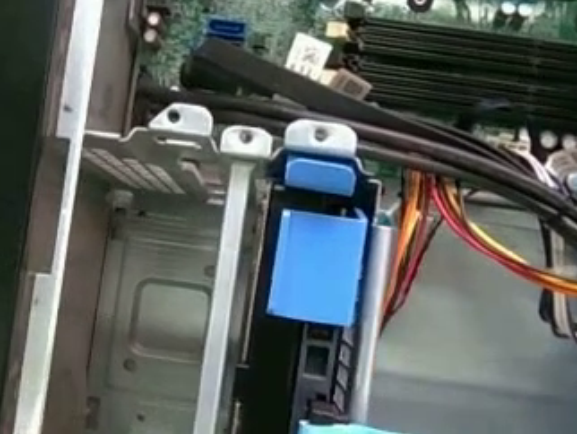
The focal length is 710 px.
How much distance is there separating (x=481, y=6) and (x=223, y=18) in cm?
11.4

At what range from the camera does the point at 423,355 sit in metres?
0.327

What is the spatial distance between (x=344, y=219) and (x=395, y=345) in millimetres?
168

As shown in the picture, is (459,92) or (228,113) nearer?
(228,113)

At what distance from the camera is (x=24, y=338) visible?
0.156 m

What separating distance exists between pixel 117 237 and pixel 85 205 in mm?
54

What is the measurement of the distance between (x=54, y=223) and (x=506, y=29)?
0.236 meters

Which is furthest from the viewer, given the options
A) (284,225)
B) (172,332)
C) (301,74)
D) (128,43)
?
(172,332)

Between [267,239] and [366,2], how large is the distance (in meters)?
0.180

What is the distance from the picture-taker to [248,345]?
173mm

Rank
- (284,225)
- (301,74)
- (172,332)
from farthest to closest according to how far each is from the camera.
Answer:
(172,332)
(301,74)
(284,225)

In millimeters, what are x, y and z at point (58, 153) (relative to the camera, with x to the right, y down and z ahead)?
(-53, -15, 161)

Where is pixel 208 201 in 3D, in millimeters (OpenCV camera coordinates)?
(-36, -6, 312)

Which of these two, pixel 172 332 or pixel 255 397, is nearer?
pixel 255 397

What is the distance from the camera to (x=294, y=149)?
0.172 meters

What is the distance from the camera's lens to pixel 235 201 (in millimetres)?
175

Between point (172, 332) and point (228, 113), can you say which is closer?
point (228, 113)

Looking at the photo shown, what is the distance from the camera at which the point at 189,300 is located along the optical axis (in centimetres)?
32.1

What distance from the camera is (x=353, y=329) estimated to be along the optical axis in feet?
0.596

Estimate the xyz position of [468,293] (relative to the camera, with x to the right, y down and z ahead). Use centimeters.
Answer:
(8.2, 3.5, 33.1)

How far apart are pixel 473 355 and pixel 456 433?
3.6 cm

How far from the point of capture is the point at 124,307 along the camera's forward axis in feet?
1.043

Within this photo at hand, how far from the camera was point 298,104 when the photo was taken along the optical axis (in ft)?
0.810
